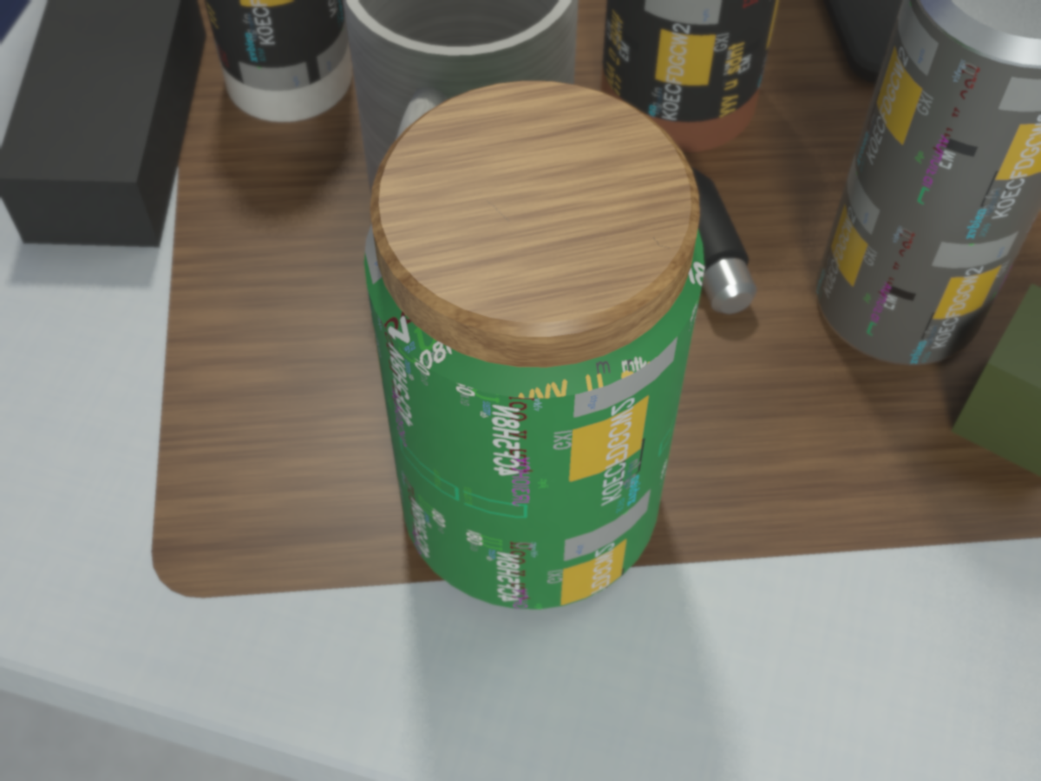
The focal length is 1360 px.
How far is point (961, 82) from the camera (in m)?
0.324
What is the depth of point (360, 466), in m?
0.405
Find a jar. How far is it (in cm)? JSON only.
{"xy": [533, 333], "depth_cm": 26.6}
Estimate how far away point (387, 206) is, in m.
0.281
